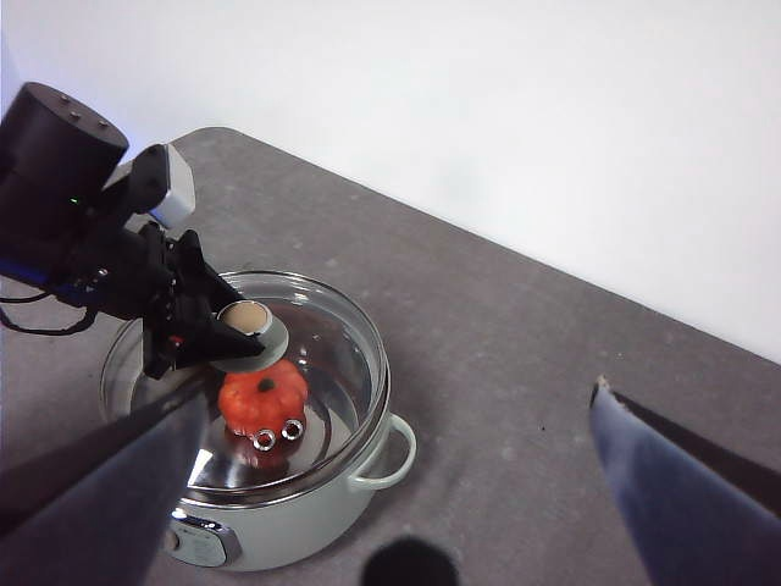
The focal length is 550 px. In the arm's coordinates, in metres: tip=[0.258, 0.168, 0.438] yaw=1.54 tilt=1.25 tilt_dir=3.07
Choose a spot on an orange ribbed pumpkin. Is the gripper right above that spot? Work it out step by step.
Orange ribbed pumpkin: pixel (262, 393)
Going straight down, the gripper lands: below the picture
Gap right in the picture ~ -0.083 m
Gap up in the picture ~ 0.244 m
Picture right, in the arm's axes = (cos(yaw), sin(yaw)) = (cos(1.54), sin(1.54)) = (0.031, 1.000)
Picture up, in the arm's axes = (-sin(yaw), cos(yaw)) = (-1.000, 0.031)
Move = gap right * picture right + gap up * picture up = -0.083 * (0.031, 1.000) + 0.244 * (-1.000, 0.031) = (-0.247, -0.075) m
Goal = tip + move = (0.258, 0.168) + (-0.247, -0.075) = (0.011, 0.093) m
Distance to move = sqrt((-0.247)**2 + (-0.075)**2) = 0.258 m
Lined up (within 0.02 m)? 0.258 >= 0.02, so no
